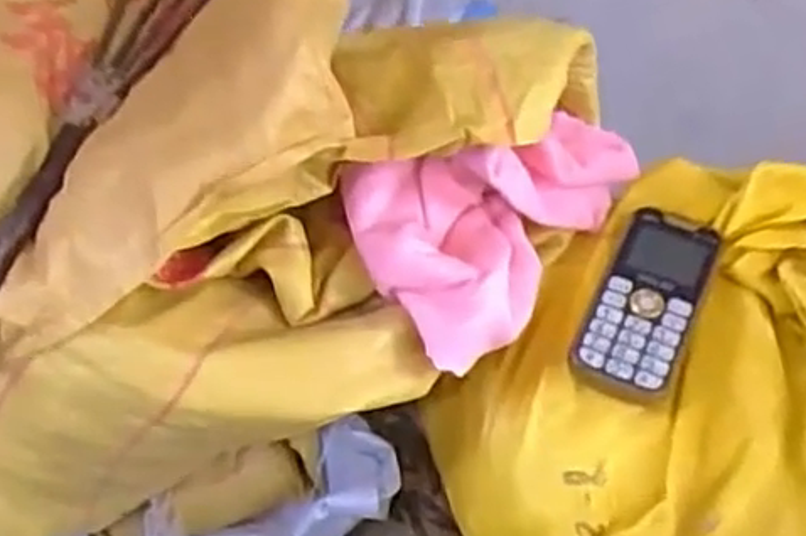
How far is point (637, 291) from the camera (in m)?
0.575
